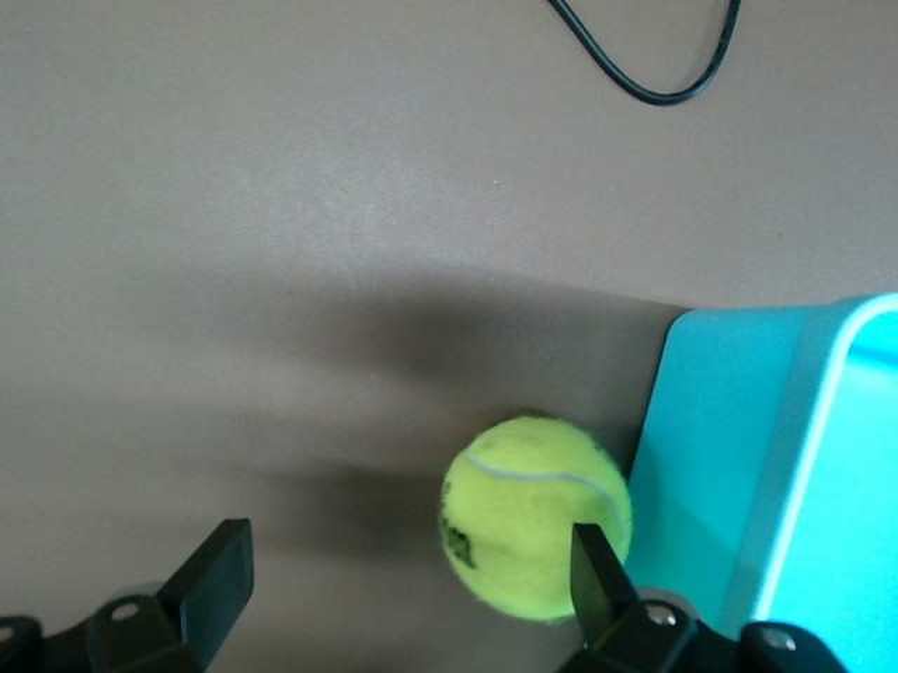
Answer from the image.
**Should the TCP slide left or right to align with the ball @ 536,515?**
Right.

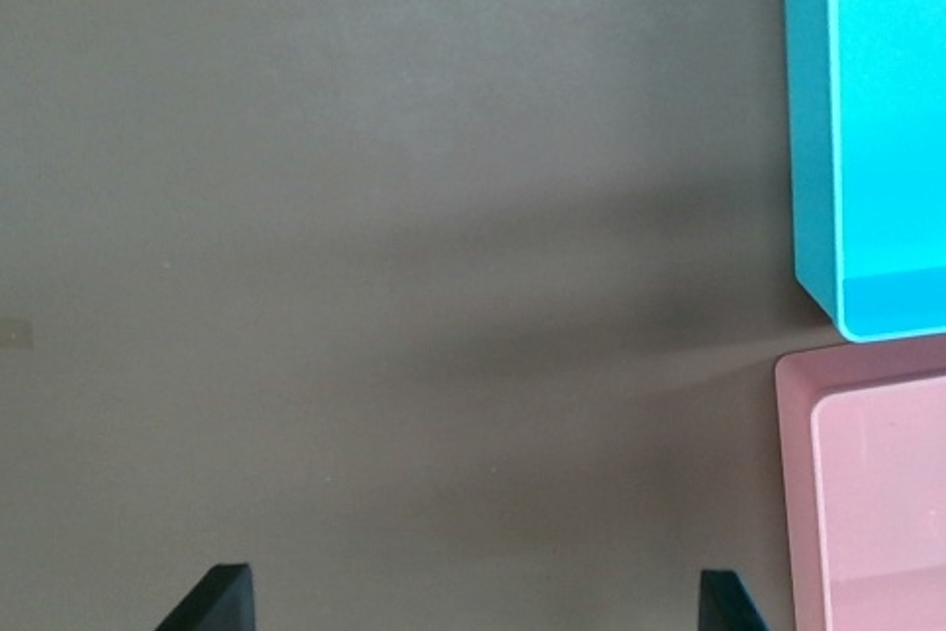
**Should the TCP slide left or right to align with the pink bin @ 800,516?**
Right.

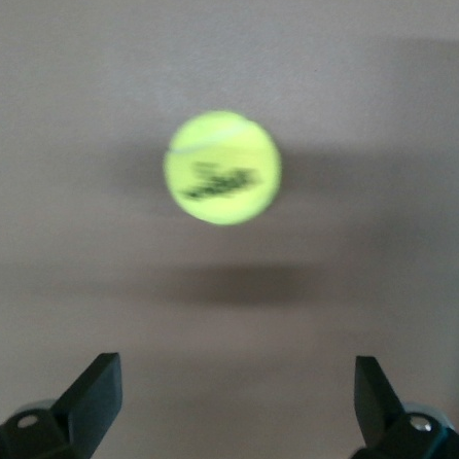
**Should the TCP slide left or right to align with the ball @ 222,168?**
Left.

